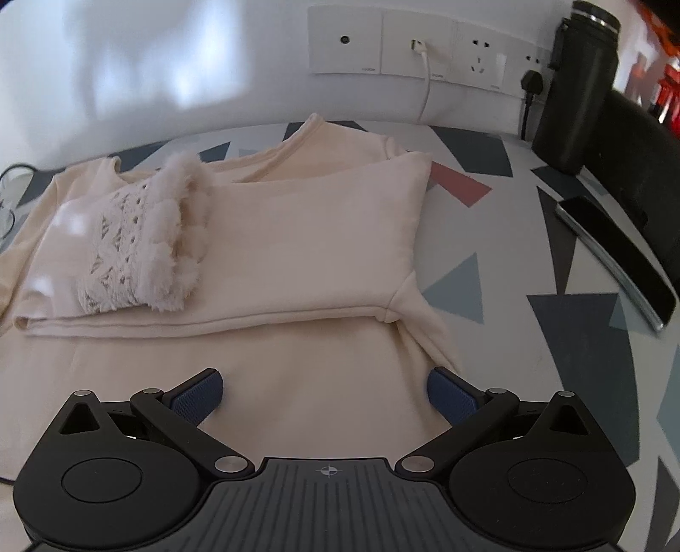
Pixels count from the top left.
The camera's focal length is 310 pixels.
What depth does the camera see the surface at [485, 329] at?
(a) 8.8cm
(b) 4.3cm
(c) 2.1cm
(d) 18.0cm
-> (d)
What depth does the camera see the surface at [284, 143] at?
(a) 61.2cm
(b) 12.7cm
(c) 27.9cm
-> (c)
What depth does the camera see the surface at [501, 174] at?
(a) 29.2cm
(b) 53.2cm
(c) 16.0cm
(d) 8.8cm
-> (a)
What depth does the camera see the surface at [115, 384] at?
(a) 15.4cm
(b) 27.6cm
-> (a)
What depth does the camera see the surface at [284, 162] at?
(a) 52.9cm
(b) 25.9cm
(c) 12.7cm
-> (b)
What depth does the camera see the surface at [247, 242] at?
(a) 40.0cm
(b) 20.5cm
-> (b)
